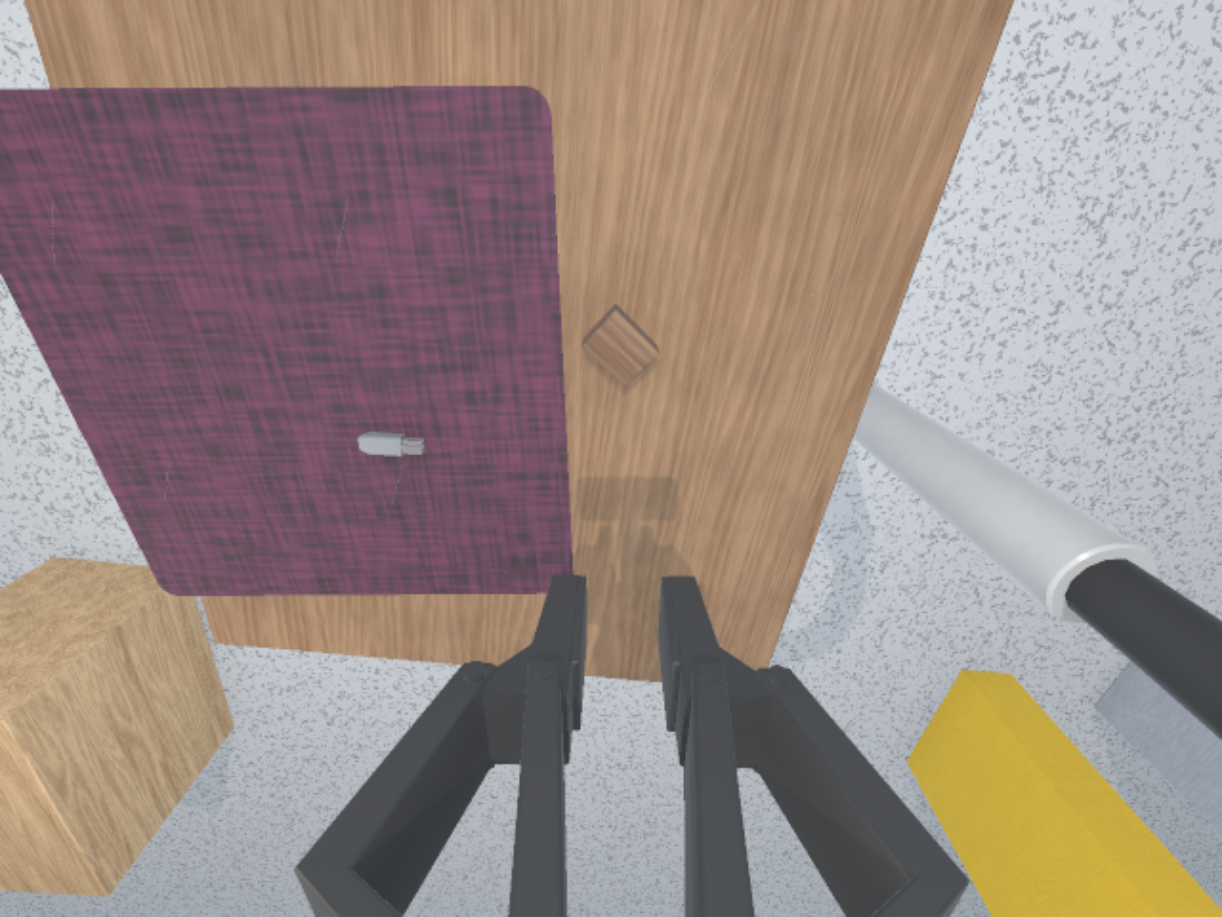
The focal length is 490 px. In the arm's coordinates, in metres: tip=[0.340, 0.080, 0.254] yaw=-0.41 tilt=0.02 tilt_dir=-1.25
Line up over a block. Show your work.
Block: pixel (619, 346)
Spot straight below the gripper: (614, 372)
Error right in the picture ≈ 0.004 m
Error up in the picture ≈ 0.027 m
Picture right, in the arm's axes = (cos(yaw), sin(yaw)) = (cos(-0.41), sin(-0.41)) = (0.917, -0.399)
Picture up, in the arm's axes = (-sin(yaw), cos(yaw)) = (0.399, 0.917)
Move = error right × picture right + error up × picture up = 0.004 × (0.917, -0.399) + 0.027 × (0.399, 0.917) = (0.014, 0.023) m
Target = tip + move = (0.340, 0.080) + (0.014, 0.023) = (0.354, 0.103) m
Distance to move = √(0.014² + 0.023²) = 0.027 m
Lined up already (within 0.02 m)? 0.027 ≥ 0.02, so no
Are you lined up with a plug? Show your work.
Plug: pixel (390, 444)
Spot straight below the gripper: (614, 372)
Error right in the picture ≈ -0.173 m
Error up in the picture ≈ -0.053 m
Picture right, in the arm's axes = (cos(yaw), sin(yaw)) = (cos(-0.41), sin(-0.41)) = (0.917, -0.399)
Picture up, in the arm's axes = (-sin(yaw), cos(yaw)) = (0.399, 0.917)
Move = error right × picture right + error up × picture up = -0.173 × (0.917, -0.399) + (-0.053) × (0.399, 0.917) = (-0.180, 0.020) m
Target = tip + move = (0.340, 0.080) + (-0.180, 0.020) = (0.160, 0.100) m
Distance to move = √((-0.180)² + 0.020²) = 0.181 m
Lined up (within 0.02 m)? 0.181 ≥ 0.02, so no
